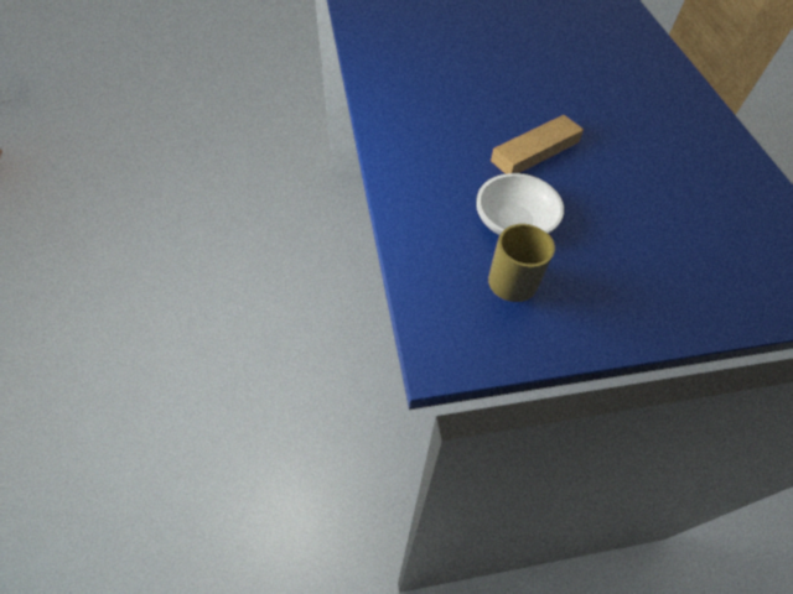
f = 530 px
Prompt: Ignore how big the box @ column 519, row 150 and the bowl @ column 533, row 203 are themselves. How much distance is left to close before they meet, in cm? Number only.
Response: 3

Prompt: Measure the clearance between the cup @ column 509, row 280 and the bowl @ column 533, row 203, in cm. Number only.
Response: 2

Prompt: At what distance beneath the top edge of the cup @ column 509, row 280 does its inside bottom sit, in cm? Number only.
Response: 8

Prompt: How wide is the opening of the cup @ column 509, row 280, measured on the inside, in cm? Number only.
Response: 6

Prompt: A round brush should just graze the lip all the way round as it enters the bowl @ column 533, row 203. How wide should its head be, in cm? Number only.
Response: 12

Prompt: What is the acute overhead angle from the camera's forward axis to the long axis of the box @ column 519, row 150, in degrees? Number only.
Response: 53

